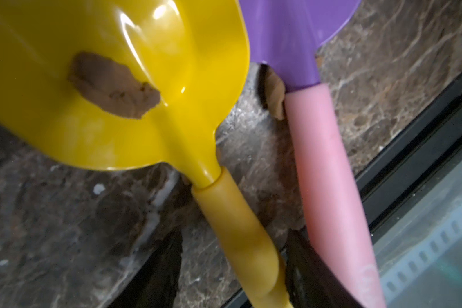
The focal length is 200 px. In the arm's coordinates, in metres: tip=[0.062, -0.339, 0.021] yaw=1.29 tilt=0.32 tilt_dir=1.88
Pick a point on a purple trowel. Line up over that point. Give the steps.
Purple trowel: pixel (294, 20)
Going straight down, the gripper lands at: (230, 239)
Error right in the image ≈ 0.025 m
Error up in the image ≈ 0.091 m
Image right, in the arm's axes = (cos(yaw), sin(yaw)) = (cos(1.29), sin(1.29)) = (0.277, 0.961)
Image up, in the arm's axes = (-sin(yaw), cos(yaw)) = (-0.961, 0.277)
Move = error right × image right + error up × image up = 0.025 × (0.277, 0.961) + 0.091 × (-0.961, 0.277) = (-0.081, 0.049) m
Goal = tip + move = (0.062, -0.339) + (-0.081, 0.049) = (-0.019, -0.290) m
Length of the move = √((-0.081)² + 0.049²) = 0.095 m
Lined up before the move (within 0.02 m)? 0.095 ≥ 0.02, so no
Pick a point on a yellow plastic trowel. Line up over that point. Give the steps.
Yellow plastic trowel: pixel (77, 20)
Going straight down, the gripper lands at: (230, 239)
Error right in the image ≈ -0.048 m
Error up in the image ≈ 0.089 m
Image right, in the arm's axes = (cos(yaw), sin(yaw)) = (cos(1.29), sin(1.29)) = (0.277, 0.961)
Image up, in the arm's axes = (-sin(yaw), cos(yaw)) = (-0.961, 0.277)
Move = error right × image right + error up × image up = -0.048 × (0.277, 0.961) + 0.089 × (-0.961, 0.277) = (-0.099, -0.021) m
Goal = tip + move = (0.062, -0.339) + (-0.099, -0.021) = (-0.037, -0.360) m
Length of the move = √((-0.099)² + (-0.021)²) = 0.101 m
Lined up before the move (within 0.02 m)? 0.101 ≥ 0.02, so no
